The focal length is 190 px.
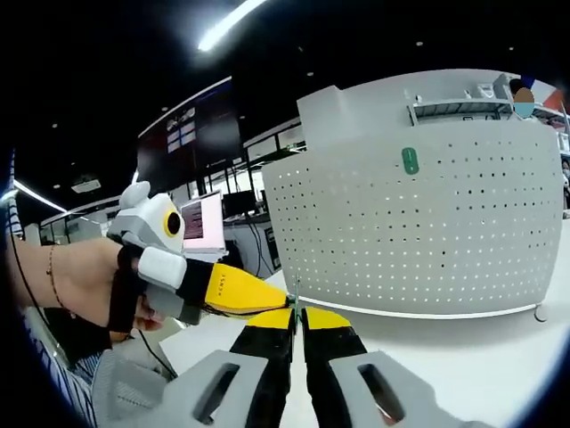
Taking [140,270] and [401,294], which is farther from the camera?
[401,294]

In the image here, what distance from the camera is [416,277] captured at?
0.955ft

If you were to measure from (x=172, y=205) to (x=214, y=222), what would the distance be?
565mm

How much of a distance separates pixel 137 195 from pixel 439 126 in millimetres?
412

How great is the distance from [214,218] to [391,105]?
2.75m

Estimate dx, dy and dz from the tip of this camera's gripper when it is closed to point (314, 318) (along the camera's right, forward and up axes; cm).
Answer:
(-0.2, -4.1, 0.4)

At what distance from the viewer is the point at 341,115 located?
2.56 m

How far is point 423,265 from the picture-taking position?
27.9cm

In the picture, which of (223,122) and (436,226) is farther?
(223,122)

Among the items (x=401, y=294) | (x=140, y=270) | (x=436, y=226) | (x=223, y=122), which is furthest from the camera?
(x=223, y=122)

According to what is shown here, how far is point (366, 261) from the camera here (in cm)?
35.0

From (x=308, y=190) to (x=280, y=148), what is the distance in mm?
3845

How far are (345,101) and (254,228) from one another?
236.4 centimetres

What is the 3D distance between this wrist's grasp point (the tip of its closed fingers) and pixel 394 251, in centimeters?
25.0

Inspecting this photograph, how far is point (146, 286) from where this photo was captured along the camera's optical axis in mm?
92

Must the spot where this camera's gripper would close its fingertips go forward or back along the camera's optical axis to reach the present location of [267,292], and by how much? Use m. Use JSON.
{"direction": "back", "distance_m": 0.024}

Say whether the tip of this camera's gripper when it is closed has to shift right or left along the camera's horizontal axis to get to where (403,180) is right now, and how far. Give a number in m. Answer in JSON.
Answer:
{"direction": "right", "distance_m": 0.169}

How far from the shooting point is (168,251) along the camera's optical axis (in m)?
0.10

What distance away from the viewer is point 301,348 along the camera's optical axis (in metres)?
0.31

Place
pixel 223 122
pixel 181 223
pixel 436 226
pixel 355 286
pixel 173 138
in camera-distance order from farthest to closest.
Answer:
1. pixel 173 138
2. pixel 223 122
3. pixel 355 286
4. pixel 436 226
5. pixel 181 223

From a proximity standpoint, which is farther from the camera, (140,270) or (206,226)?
(206,226)

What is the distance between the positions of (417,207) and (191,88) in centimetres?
312.8

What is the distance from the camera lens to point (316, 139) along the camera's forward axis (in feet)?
9.40

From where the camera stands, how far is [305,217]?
41.7 centimetres

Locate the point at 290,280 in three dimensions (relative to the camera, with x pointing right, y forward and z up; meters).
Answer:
(-0.014, 0.498, -0.170)

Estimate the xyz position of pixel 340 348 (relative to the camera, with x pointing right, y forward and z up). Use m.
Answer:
(0.018, 0.060, -0.051)

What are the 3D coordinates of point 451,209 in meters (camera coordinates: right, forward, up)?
(0.256, 0.230, 0.014)
